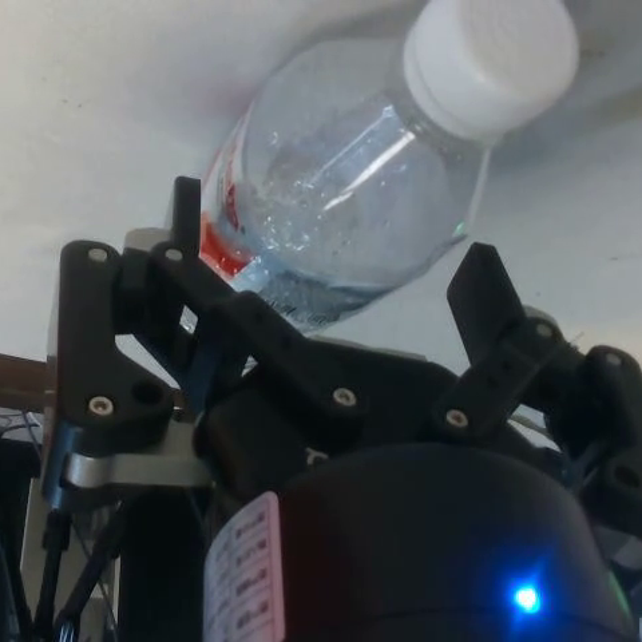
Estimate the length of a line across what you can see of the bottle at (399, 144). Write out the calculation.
Physical size ≈ 6.0 cm
Edges: (283, 65), (479, 200)
Size in pixels = √((479 - 283)² + (200 - 65)²) = 238 px
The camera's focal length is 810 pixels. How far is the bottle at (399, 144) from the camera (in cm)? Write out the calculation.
Depth = focal length × physical size / size in pixels = 810 × 6.0 / 238 = 20.4 cm
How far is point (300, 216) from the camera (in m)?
0.20
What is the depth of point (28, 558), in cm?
117.4
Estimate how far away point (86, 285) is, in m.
0.16
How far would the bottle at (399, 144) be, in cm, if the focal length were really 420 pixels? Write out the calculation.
Depth = focal length × physical size / size in pixels = 420 × 6.0 / 238 = 10.6 cm
